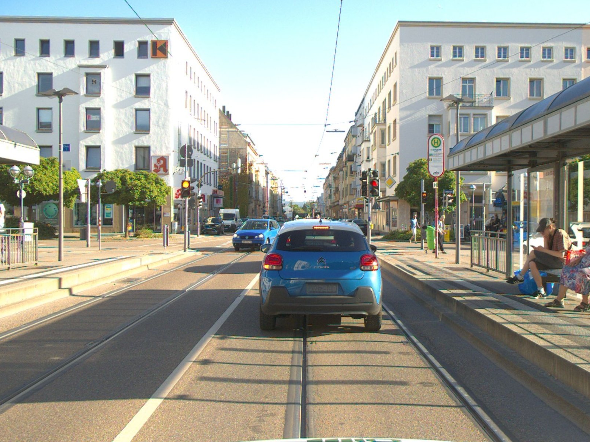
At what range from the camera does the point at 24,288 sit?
1035cm

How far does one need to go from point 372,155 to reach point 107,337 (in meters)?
57.7

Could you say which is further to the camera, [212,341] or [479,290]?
[479,290]

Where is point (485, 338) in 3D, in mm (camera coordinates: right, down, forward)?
(2277, 1337, 7018)

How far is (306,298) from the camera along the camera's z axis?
7.64 metres

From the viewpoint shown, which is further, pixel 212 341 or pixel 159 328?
pixel 159 328

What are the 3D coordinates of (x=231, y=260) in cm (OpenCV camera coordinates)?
(-232, 138, 2191)

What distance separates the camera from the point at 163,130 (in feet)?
173

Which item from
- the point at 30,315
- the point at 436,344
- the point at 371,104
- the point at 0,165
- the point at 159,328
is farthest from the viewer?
the point at 371,104

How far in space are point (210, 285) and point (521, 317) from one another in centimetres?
818

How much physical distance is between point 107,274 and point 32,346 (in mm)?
7321

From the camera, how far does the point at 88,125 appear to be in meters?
52.8

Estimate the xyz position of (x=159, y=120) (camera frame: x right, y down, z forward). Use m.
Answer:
(-11.83, -8.42, 52.69)

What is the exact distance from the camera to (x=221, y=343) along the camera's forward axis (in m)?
7.32

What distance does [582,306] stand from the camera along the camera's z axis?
7972 mm

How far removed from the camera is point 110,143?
2076 inches

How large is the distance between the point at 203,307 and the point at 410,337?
3.94 meters

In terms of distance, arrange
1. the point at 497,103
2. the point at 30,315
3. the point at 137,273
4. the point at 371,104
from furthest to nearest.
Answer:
the point at 371,104 > the point at 497,103 > the point at 137,273 > the point at 30,315

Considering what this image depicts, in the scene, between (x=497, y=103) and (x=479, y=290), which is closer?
(x=479, y=290)

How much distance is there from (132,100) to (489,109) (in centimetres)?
3118

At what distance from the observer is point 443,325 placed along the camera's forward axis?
8.51 metres

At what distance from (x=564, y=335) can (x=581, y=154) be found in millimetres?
4345

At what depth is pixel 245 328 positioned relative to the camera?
27.4ft
